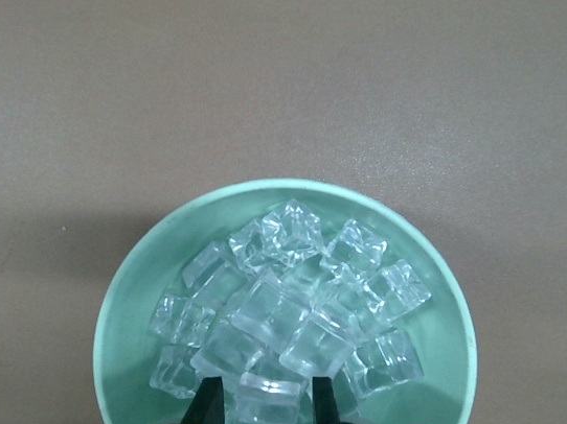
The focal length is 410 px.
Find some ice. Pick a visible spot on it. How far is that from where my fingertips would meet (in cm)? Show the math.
Where the fingertips would meet: pixel (266, 399), depth ≈ 16.4 cm
Ice: pixel (264, 417), depth ≈ 15.7 cm
Ahead = object depth − fingertip depth = 15.7 − 16.4 = -0.7 cm
Right of the fingertips ≈ 0.0 cm
Down from the fingertips ≈ 0.4 cm
Straight-line distance = √(ahead² + right² + down²) = √((-0.7)² + 0.0² + 0.4²) = 0.8 cm
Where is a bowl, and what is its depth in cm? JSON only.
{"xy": [433, 404], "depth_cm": 15.0}
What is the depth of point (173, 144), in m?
0.18
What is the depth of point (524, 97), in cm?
17.8
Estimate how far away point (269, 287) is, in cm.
15.8
